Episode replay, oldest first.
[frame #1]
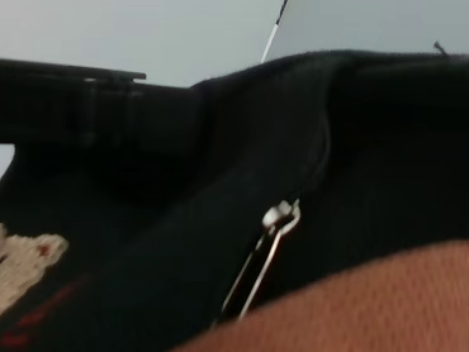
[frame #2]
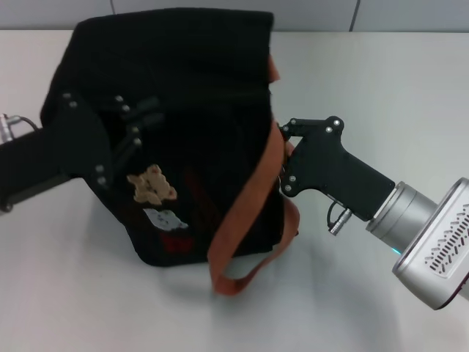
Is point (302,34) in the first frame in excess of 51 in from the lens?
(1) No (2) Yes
1
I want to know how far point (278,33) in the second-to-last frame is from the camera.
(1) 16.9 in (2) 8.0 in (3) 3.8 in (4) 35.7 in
4
